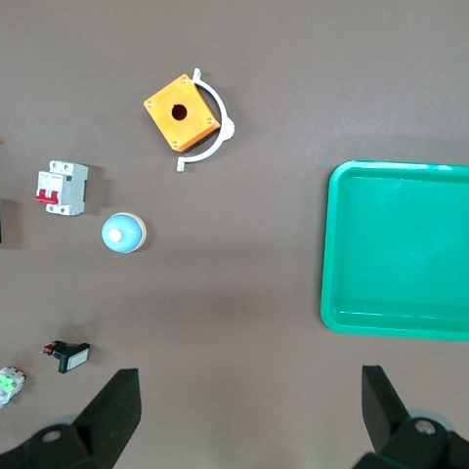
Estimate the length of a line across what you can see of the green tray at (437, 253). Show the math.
Real size ≈ 25.7 cm
Opposite edges: (435, 338), (445, 165)
Size in pixels = √((445 - 435)² + (338 - 165)²) = 173 px
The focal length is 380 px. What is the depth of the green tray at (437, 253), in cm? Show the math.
Depth = focal length × real size / size in pixels = 380 × 25.7 / 173 = 56.5 cm
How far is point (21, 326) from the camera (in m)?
0.633
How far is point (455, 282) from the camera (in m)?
0.582
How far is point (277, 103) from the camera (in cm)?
56.0
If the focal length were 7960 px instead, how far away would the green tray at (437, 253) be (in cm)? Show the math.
Depth = focal length × real size / size in pixels = 7960 × 25.7 / 173 = 1182.5 cm
